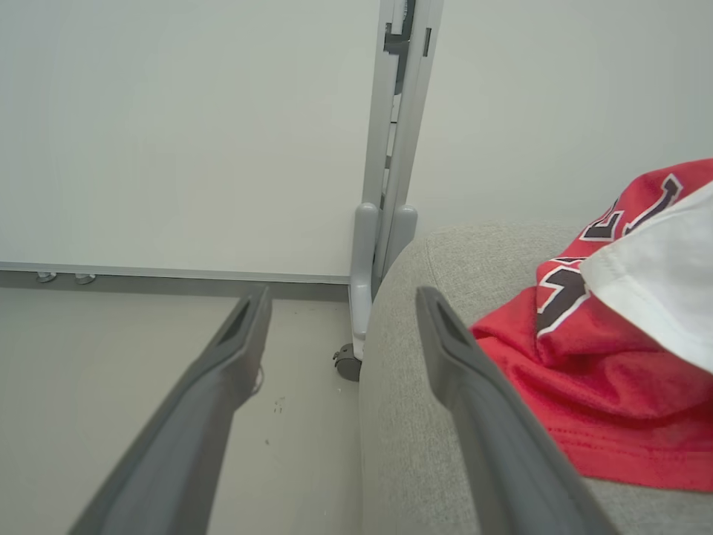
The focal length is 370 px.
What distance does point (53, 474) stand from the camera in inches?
17.05

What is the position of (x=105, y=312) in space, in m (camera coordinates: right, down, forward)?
(-0.499, 0.090, 0.681)

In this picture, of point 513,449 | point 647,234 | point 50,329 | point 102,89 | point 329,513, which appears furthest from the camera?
point 50,329

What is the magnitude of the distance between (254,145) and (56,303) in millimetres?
535

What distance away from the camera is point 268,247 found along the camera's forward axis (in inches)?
26.57

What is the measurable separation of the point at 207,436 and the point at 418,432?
0.187m

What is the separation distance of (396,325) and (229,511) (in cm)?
33.1

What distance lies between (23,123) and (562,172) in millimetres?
880

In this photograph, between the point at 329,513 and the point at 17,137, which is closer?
the point at 329,513

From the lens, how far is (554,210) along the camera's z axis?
0.665 metres

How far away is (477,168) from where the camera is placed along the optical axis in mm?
613

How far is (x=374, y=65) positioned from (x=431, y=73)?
0.084m

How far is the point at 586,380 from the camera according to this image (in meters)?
0.177

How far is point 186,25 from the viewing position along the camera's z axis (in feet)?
1.556

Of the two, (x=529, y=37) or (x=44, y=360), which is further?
(x=44, y=360)

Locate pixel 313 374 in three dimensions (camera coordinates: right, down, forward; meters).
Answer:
(-0.074, 0.180, 0.607)

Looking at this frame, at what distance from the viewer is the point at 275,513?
1.414 ft

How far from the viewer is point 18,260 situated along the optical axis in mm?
654

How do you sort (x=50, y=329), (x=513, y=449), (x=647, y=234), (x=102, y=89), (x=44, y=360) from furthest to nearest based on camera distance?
(x=50, y=329), (x=44, y=360), (x=102, y=89), (x=647, y=234), (x=513, y=449)

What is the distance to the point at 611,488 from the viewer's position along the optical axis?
0.155 meters

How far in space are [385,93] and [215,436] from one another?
563mm

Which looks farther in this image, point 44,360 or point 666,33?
point 44,360

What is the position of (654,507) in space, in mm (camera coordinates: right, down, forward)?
(118, 95, 146)
